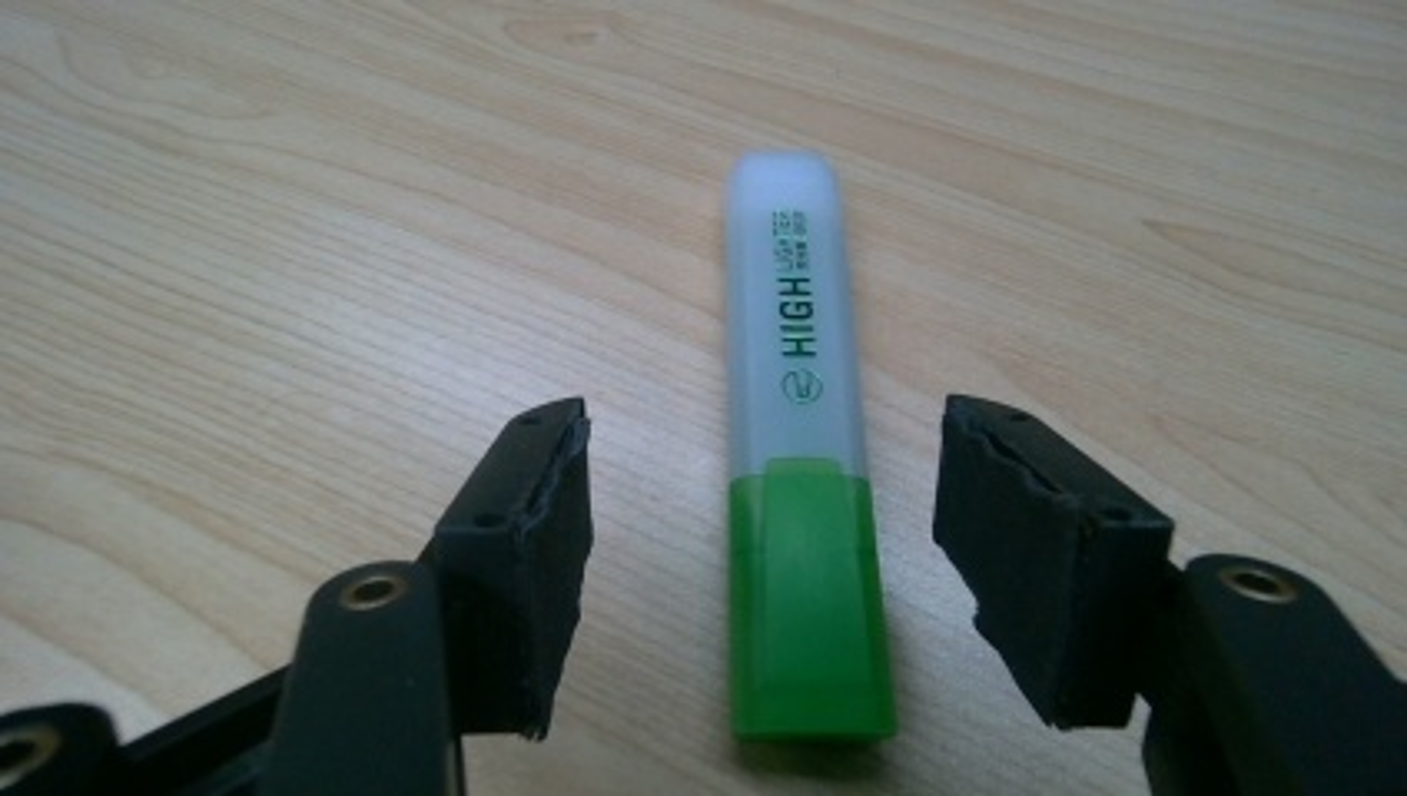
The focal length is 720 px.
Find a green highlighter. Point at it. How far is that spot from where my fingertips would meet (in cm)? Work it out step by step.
Where the fingertips would meet: at (759, 439), depth ≈ 11.2 cm
Green highlighter: at (814, 688), depth ≈ 10.4 cm
Forward = object depth - fingertip depth = 10.4 - 11.2 = -0.8 cm
Right of the fingertips ≈ 0.7 cm
Down from the fingertips ≈ 3.5 cm
Total distance = √(forward² + right² + down²) = √((-0.8)² + 0.7² + 3.5²) = 3.7 cm
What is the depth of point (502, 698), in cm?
7.1
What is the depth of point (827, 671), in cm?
10.5
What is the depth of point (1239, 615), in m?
0.060
